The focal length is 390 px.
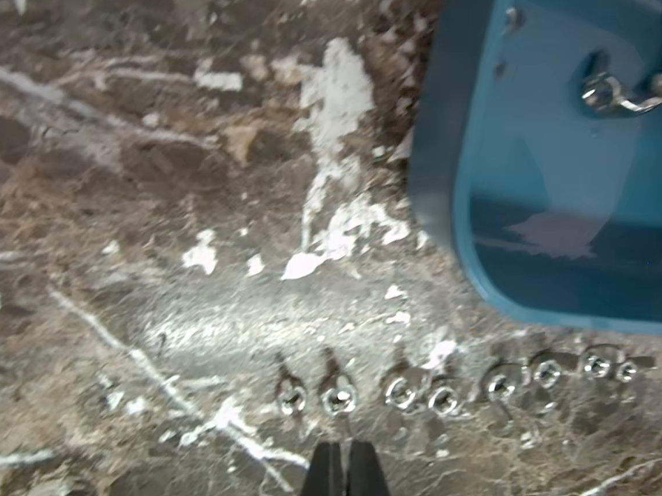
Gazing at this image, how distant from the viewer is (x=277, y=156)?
0.569 feet

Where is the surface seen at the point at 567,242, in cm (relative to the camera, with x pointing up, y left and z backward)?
(0.3, -13.8, -22.1)

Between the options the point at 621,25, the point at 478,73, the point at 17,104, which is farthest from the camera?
the point at 621,25

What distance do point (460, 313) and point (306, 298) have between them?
92 mm

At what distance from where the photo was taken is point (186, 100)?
6.26 inches

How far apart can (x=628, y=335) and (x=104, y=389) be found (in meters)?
0.32

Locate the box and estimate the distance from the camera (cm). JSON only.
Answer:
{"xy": [582, 198], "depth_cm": 21.8}

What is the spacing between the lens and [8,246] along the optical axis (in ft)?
0.51

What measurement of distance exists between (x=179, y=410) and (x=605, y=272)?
24.7 centimetres

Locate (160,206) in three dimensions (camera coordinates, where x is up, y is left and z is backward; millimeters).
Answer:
(17, 72, -167)

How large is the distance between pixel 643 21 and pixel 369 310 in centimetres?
20.5

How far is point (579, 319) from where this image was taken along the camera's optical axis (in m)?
0.15

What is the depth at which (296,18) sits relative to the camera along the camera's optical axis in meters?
0.16

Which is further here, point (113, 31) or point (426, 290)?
point (426, 290)

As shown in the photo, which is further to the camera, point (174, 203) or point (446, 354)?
point (446, 354)

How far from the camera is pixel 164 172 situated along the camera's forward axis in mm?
164

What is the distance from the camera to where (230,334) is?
0.620ft

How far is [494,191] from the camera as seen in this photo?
20.2 cm
